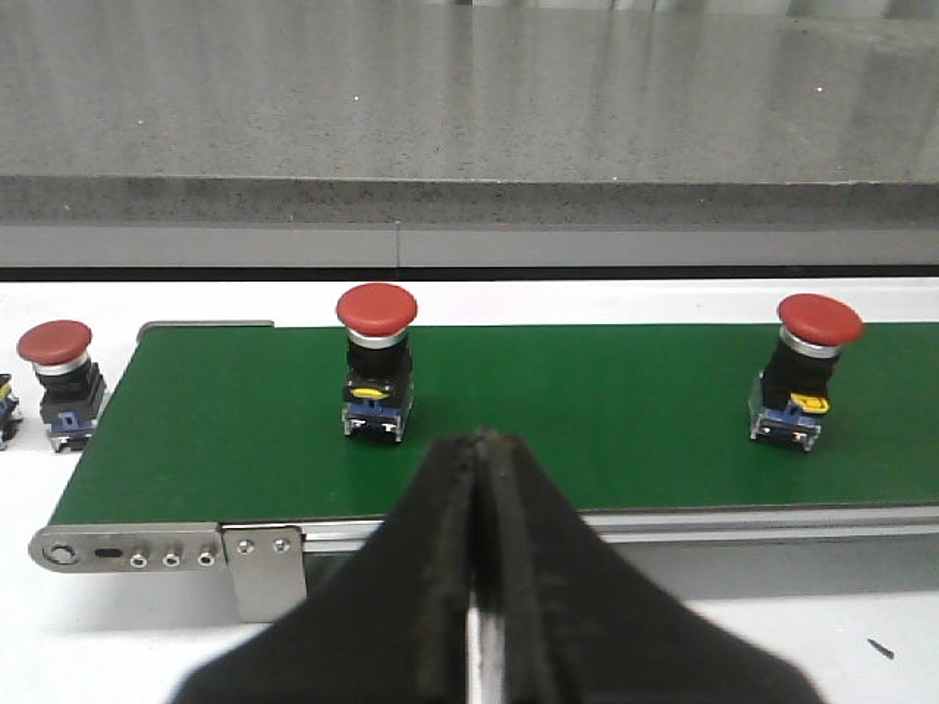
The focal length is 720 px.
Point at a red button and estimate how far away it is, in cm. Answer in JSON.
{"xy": [373, 308], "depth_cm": 33.3}
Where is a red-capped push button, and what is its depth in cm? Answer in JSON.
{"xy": [53, 343], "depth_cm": 40.7}
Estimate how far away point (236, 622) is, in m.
0.354
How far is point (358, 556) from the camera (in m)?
0.079
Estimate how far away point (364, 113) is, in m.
0.677
